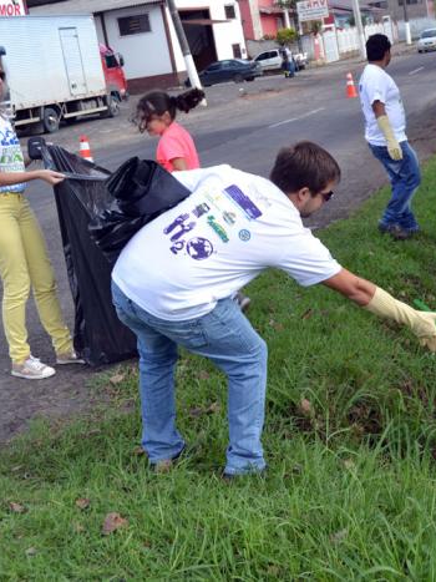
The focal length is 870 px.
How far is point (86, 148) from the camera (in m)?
12.20
